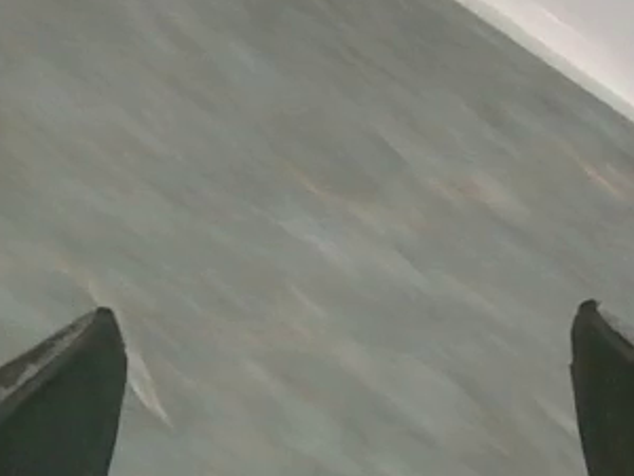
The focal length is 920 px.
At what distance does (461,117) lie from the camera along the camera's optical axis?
1.852ft

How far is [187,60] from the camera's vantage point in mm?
499

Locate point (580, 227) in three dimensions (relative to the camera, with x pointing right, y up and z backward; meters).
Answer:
(0.169, 0.007, -0.577)

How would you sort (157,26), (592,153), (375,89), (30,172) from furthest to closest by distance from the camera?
(592,153) > (375,89) > (157,26) > (30,172)

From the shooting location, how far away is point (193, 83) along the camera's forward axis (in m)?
0.50

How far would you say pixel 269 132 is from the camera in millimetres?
506

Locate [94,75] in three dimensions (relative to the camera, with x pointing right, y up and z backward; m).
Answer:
(-0.114, 0.084, -0.476)

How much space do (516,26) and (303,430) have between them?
0.31 meters

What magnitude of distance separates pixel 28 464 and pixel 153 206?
0.37 m

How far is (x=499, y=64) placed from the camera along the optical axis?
0.59 m

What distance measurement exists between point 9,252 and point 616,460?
0.36m

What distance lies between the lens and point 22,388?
0.11 meters

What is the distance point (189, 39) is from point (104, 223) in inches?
4.64

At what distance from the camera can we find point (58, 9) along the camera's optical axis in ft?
1.57

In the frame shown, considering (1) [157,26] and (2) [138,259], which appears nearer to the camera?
(2) [138,259]

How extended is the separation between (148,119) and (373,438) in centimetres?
20.4

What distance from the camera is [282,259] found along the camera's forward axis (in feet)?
1.60

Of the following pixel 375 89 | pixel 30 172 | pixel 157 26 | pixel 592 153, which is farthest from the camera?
pixel 592 153

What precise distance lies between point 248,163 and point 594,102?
0.856 feet

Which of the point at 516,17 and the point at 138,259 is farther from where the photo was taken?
the point at 516,17

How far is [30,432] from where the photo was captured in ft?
0.35

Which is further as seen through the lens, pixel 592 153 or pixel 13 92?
pixel 592 153

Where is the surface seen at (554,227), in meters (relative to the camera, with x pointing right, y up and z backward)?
(0.150, 0.007, -0.568)
